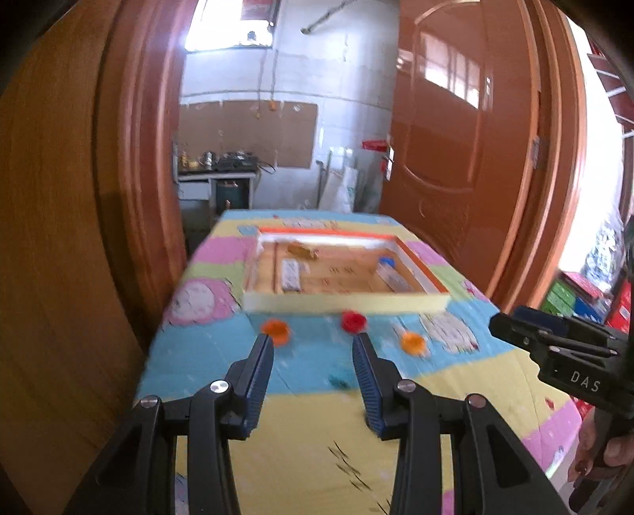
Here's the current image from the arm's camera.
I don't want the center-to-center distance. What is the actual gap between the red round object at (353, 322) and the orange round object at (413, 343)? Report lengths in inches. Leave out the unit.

1.8

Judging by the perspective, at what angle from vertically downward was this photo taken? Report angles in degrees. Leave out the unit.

64

